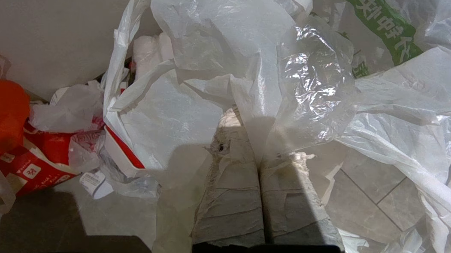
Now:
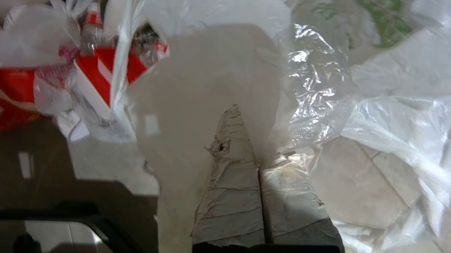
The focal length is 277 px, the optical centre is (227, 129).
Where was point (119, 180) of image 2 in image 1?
[136, 235]
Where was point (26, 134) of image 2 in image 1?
[55, 194]
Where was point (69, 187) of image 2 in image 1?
[89, 243]
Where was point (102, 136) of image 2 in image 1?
[123, 191]
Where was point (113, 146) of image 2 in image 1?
[133, 202]
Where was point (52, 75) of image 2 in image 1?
[84, 140]
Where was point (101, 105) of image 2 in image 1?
[124, 163]
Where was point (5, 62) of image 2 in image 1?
[51, 127]
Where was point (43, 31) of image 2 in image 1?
[82, 103]
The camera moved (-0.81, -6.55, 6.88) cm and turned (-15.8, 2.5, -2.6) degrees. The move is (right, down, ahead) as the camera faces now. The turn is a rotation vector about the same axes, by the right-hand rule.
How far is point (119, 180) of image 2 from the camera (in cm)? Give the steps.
Same point in image 1: (136, 235)
Lens distortion: small
Corrected for the turn = (136, 235) rotated by (15.8, -2.5, 2.6) degrees = (126, 151)
Disparity in y = 151 - 180 = -29 px
Pixels from centre = 151 - 129 = 22 px
Depth = (focal length * move down - pixels from centre * move ahead) / disparity = (277 * (-6.55) - 22 * 6.88) / (-29) = (-1814.35 - 151.36) / (-29) = -1965.71 / (-29) = 67.8 cm
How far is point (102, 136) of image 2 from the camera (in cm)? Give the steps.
Same point in image 1: (123, 191)
Lens distortion: small
Corrected for the turn = (123, 191) rotated by (15.8, -2.5, 2.6) degrees = (110, 109)
Disparity in y = 109 - 136 = -27 px
Pixels from centre = 109 - 129 = -20 px
Depth = (focal length * move down - pixels from centre * move ahead) / disparity = (277 * (-6.55) - (-20) * 6.88) / (-27) = (-1814.35 - (-137.6)) / (-27) = -1676.75 / (-27) = 62.1 cm
